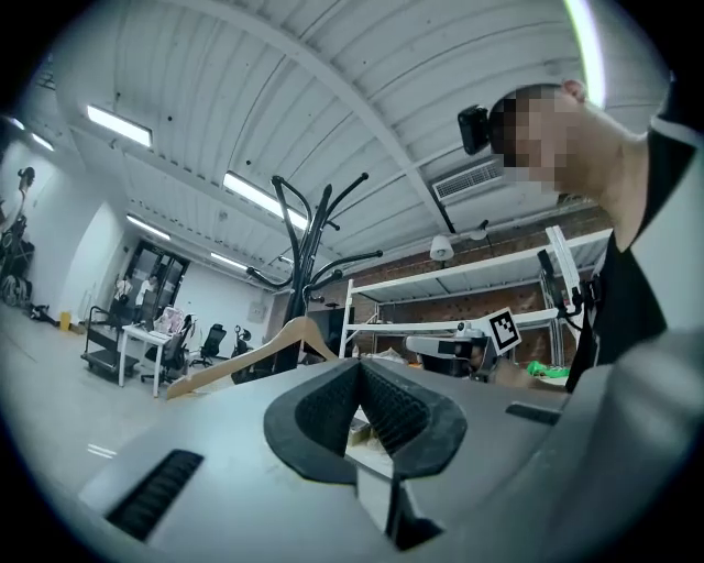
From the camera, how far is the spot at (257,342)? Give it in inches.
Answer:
Approximately 180.1 in
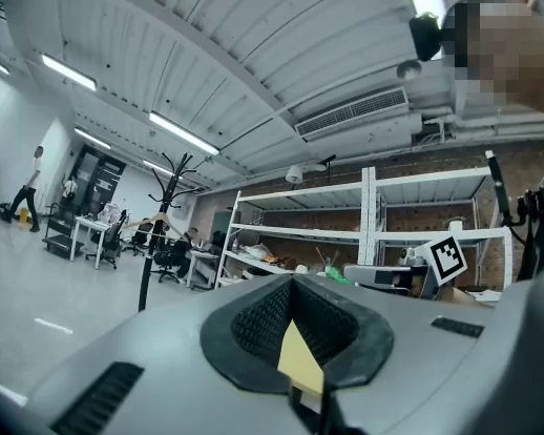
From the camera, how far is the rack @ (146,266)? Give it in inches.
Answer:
Approximately 35.5 in
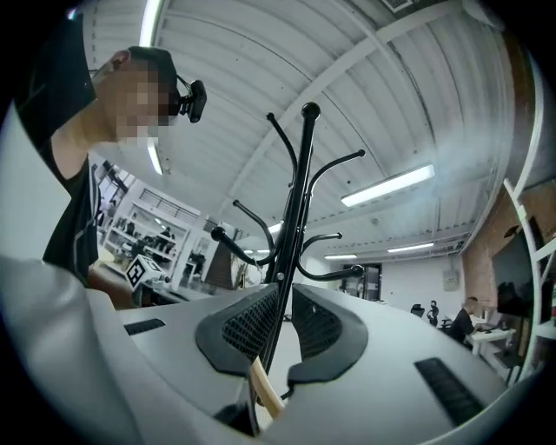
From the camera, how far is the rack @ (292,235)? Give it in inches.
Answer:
Approximately 9.9 in
